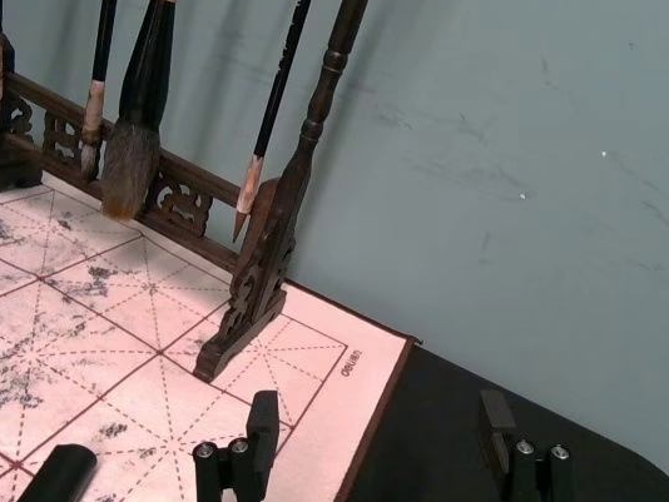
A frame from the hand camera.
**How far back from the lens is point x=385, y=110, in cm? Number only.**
38.2

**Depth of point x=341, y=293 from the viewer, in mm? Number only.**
447

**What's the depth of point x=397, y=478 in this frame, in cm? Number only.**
29.0

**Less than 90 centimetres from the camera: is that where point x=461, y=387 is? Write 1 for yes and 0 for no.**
1

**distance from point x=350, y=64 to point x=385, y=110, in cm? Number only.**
4.4

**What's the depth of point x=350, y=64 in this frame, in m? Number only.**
0.379

